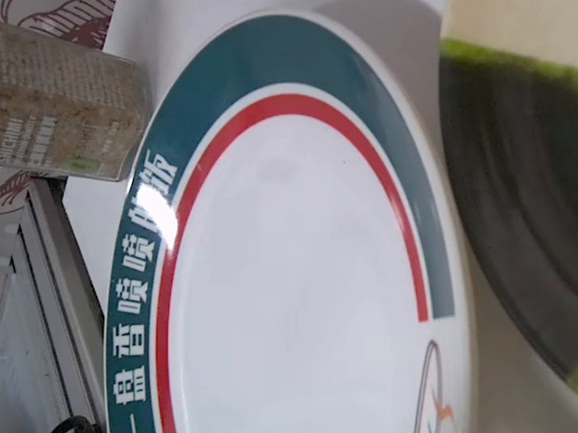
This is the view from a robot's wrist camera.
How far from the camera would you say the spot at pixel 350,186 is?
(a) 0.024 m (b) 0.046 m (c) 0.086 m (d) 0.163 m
d

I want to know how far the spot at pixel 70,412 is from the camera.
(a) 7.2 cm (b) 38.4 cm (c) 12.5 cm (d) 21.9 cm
b

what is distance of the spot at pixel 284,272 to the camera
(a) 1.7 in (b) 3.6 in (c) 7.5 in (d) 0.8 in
c

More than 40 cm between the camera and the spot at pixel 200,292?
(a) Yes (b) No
b

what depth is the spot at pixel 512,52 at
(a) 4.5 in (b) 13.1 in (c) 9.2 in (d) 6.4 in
a

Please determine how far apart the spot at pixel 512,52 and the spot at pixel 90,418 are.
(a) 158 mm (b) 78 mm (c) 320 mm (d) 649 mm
c

